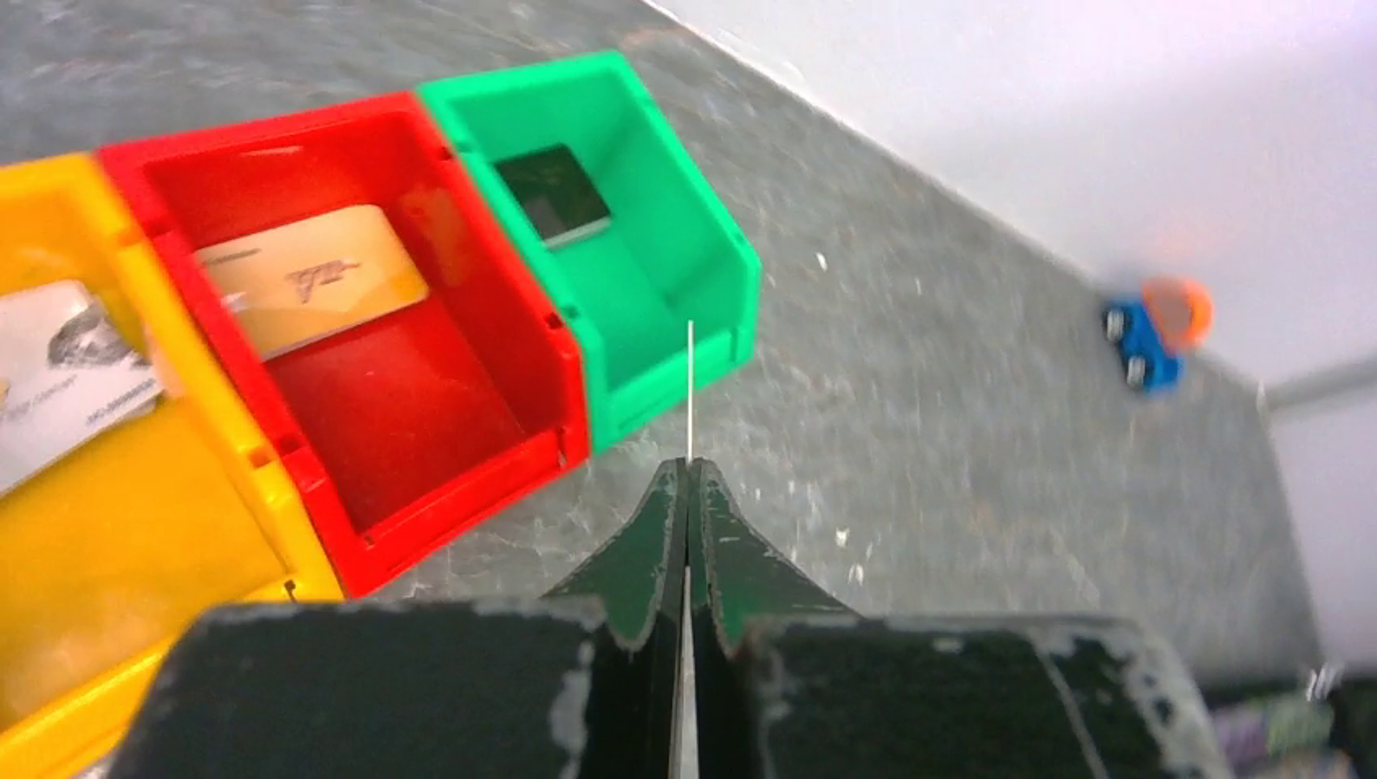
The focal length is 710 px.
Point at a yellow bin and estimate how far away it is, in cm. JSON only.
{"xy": [155, 528], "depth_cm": 27.0}
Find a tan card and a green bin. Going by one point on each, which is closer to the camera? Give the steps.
Tan card: pixel (317, 275), depth ~ 32.6 cm
Green bin: pixel (661, 271), depth ~ 41.8 cm
Compare the depths: 32.6 < 41.8
Closer: tan card
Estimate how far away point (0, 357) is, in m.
0.26
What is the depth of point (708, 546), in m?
0.10
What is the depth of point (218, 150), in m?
0.26
